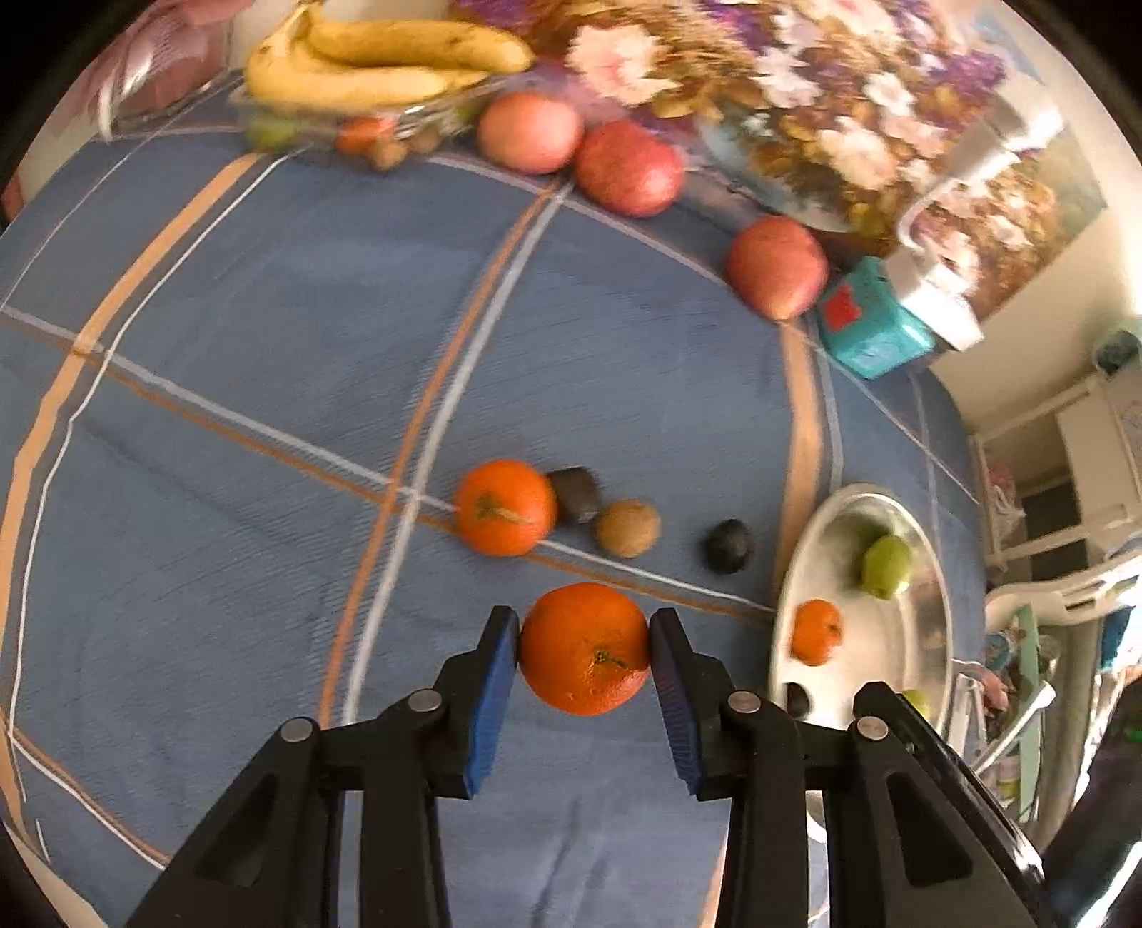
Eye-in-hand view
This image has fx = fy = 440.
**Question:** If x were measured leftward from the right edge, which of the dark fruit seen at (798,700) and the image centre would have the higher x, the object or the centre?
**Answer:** the centre

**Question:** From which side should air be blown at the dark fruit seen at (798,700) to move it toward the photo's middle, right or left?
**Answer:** right

